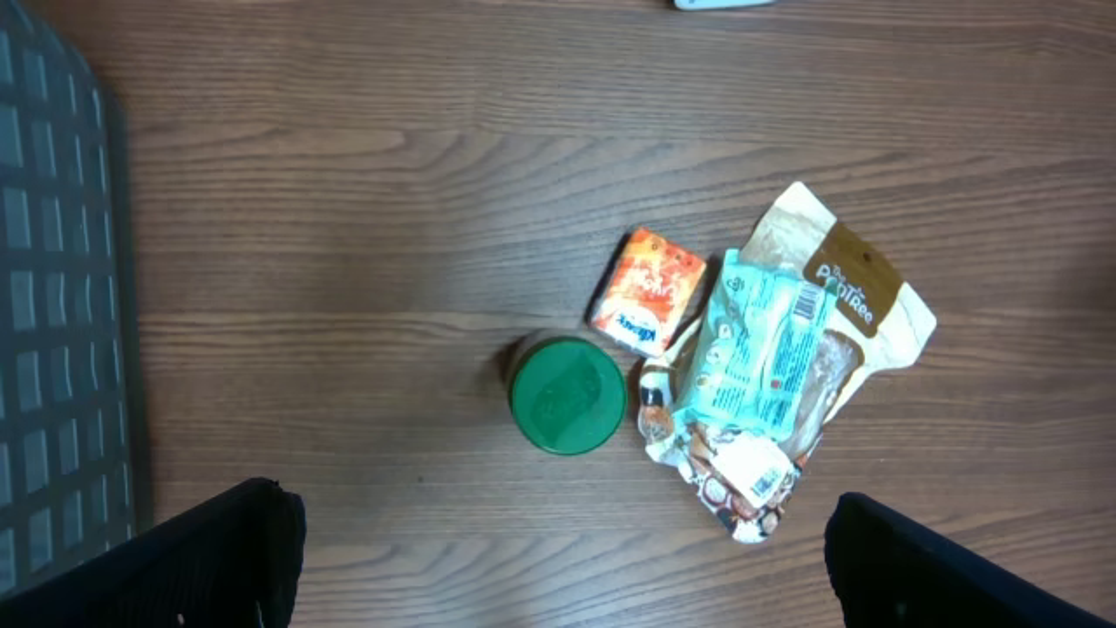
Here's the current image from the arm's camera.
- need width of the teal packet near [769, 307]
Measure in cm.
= 7.3
